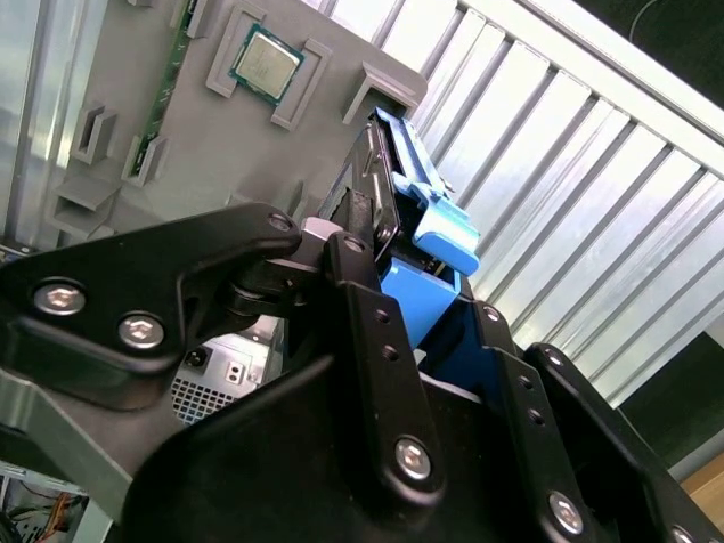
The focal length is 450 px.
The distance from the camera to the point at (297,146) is 33.2 cm.
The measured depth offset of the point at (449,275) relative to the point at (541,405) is 4.5 cm.
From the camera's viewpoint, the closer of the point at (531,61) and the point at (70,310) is the point at (70,310).
